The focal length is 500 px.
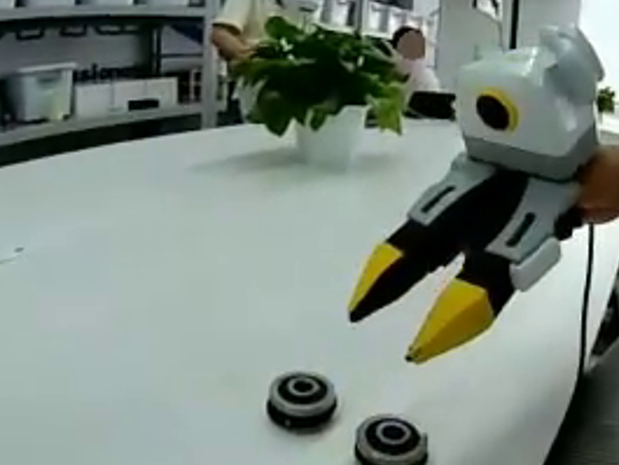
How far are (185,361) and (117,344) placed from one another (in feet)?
0.207

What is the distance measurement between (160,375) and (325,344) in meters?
0.132

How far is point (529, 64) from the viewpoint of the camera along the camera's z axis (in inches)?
9.13

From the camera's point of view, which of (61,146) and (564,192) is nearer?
(564,192)

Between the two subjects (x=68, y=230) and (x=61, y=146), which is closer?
(x=68, y=230)

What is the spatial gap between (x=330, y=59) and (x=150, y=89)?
2012mm

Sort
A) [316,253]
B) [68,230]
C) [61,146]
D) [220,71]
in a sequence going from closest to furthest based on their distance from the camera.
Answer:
[316,253]
[68,230]
[61,146]
[220,71]

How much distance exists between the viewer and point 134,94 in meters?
2.554

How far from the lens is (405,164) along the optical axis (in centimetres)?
105.1

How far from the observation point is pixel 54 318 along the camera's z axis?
40.3 cm

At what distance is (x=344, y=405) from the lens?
314 millimetres

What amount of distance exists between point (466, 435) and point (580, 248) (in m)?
0.439

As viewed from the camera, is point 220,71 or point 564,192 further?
point 220,71

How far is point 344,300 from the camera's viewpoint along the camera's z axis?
1.500ft

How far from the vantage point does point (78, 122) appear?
85.96 inches

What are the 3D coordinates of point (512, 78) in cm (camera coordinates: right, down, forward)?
(10.3, -8.1, 23.2)

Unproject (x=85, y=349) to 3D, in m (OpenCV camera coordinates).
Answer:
(-0.182, 0.090, 0.362)

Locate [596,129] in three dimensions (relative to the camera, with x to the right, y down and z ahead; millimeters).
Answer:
(164, -63, 248)

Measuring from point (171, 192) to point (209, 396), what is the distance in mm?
527

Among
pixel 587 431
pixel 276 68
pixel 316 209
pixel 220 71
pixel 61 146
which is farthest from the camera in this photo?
pixel 220 71

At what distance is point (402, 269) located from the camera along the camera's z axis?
27.9 centimetres

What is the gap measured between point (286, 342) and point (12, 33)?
8.738ft

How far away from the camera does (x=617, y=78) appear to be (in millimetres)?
4601
